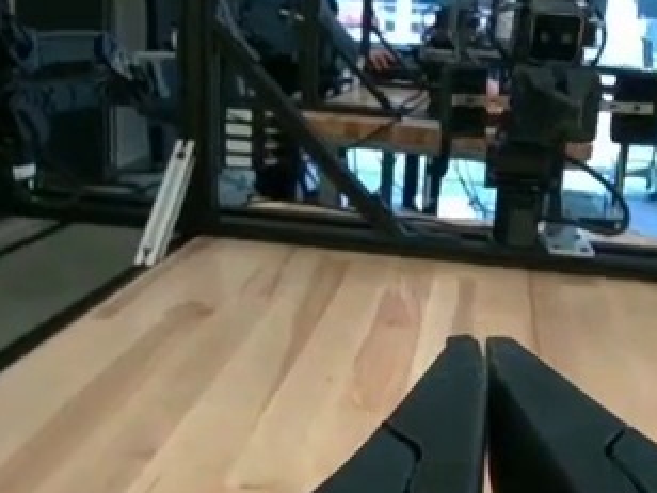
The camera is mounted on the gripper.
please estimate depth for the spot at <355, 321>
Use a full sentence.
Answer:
From the viewpoint of this photo, the spot at <355, 321> is 602 millimeters away.
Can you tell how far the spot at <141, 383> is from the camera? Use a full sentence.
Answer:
Seen from the camera, the spot at <141, 383> lies at a depth of 494 millimeters.
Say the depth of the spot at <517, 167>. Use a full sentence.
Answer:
The spot at <517, 167> has a depth from the camera of 705 millimeters.
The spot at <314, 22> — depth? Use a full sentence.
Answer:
From where the picture was taken, the spot at <314, 22> is about 2044 millimeters away.
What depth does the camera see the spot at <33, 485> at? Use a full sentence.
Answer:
The camera depth at the spot at <33, 485> is 388 millimeters.
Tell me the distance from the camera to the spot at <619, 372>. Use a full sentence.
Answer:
The camera is separated from the spot at <619, 372> by 515 millimeters.
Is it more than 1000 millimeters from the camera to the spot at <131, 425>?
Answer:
no
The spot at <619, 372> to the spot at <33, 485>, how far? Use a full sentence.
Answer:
The vector from the spot at <619, 372> to the spot at <33, 485> has a length of 402 millimeters.
